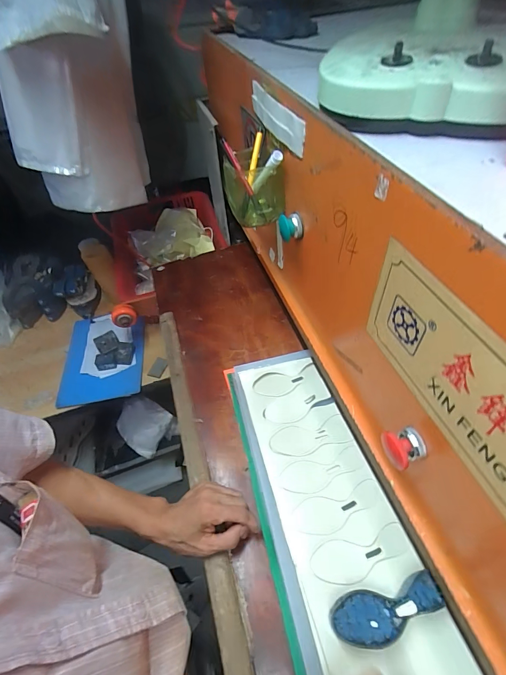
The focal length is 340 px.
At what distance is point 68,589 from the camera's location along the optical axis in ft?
0.908

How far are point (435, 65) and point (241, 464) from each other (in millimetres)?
551

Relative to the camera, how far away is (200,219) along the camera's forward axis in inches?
49.69

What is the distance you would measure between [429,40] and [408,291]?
270mm

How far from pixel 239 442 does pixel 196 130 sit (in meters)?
1.155

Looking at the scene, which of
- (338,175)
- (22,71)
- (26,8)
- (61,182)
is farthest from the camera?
(61,182)

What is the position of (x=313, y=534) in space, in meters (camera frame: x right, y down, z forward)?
(0.081, 0.262, 0.448)

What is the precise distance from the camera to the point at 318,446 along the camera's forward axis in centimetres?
52.4

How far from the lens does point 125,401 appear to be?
1.331m

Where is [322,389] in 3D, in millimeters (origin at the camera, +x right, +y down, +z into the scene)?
(120, 90, 581)

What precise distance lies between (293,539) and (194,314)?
504mm

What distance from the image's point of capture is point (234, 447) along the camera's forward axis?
582mm

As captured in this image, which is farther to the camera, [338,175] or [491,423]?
[338,175]

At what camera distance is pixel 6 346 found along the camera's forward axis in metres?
1.041

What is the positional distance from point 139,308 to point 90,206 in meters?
0.288

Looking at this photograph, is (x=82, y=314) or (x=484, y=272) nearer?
(x=484, y=272)

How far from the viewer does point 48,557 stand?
267 millimetres

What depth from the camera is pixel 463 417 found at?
0.264 m

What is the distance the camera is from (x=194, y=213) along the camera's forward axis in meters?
1.244

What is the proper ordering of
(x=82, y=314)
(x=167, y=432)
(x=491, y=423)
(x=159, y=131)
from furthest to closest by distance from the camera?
(x=159, y=131) → (x=167, y=432) → (x=82, y=314) → (x=491, y=423)

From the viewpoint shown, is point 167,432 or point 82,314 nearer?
point 82,314

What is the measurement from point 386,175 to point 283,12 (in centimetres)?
57.8

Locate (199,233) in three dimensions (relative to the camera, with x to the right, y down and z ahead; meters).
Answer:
(-0.185, -0.360, 1.163)
